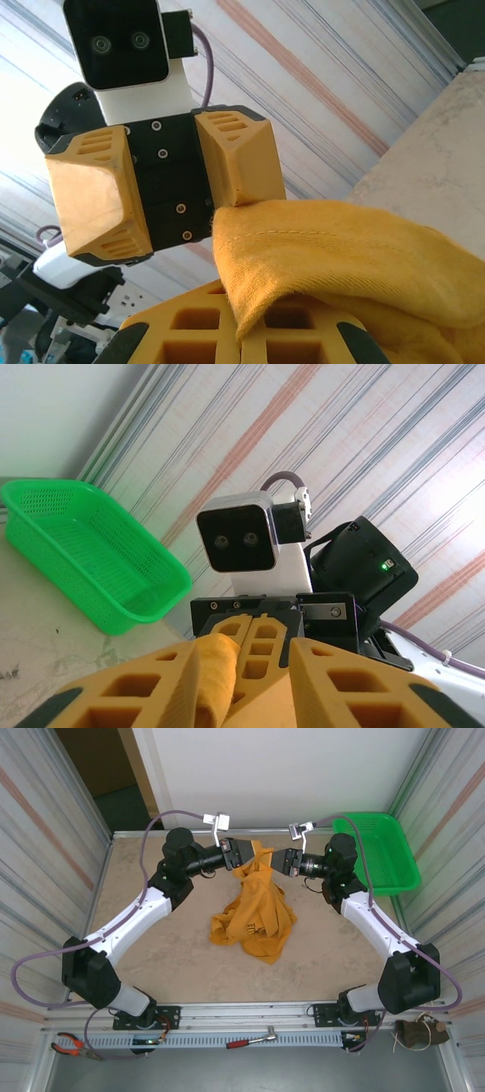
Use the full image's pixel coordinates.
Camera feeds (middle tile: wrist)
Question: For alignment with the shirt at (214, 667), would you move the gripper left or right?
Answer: Left, that's it.

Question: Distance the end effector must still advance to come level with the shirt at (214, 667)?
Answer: Around 0.8 centimeters forward.

